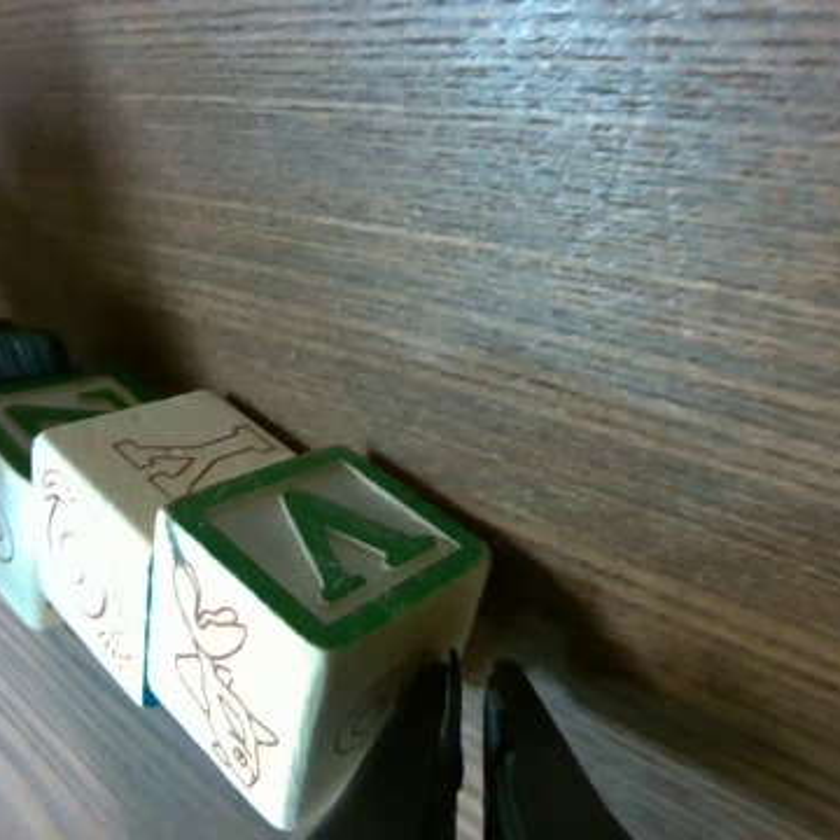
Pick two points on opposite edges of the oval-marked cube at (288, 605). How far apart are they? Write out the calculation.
True size ≈ 4.1 cm
Edges: (187, 730), (392, 479)
Apparent size = √((392 − 187)² + (730 − 479)²) = 324 px
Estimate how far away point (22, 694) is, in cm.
22.6
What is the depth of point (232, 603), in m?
0.084
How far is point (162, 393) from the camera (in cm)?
13.9
